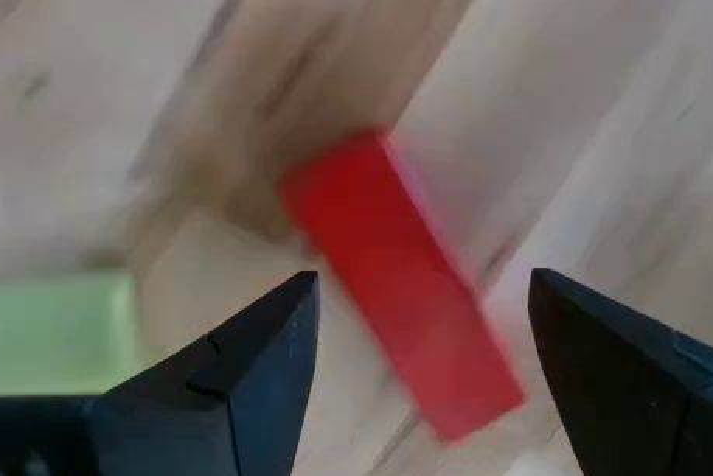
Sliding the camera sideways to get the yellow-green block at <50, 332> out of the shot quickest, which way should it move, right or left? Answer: right
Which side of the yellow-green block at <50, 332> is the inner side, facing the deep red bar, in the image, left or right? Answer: right
